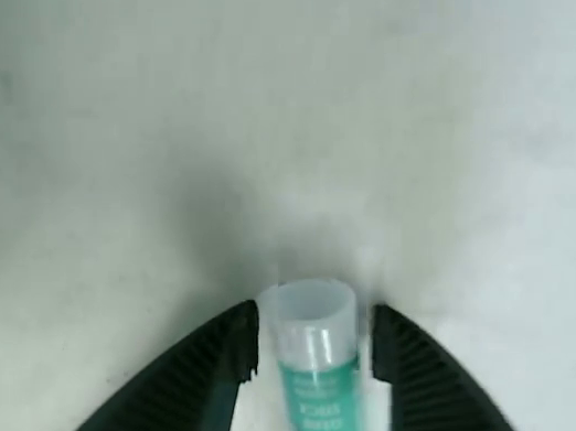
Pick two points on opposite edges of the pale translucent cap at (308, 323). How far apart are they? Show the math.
True size ≈ 2.4 cm
Edges: (308, 279), (308, 369)
Size in the image = 369 - 279 = 90 px
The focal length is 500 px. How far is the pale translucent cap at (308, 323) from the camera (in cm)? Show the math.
Distance from the camera = focal length * true size / size in the image = 500 * 2.4 / 90 = 13.3 cm
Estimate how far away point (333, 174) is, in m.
0.126
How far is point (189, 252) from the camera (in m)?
0.136
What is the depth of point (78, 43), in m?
0.116
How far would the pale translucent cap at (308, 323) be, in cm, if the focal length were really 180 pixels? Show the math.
Distance from the camera = focal length * true size / size in the image = 180 * 2.4 / 90 = 4.8 cm
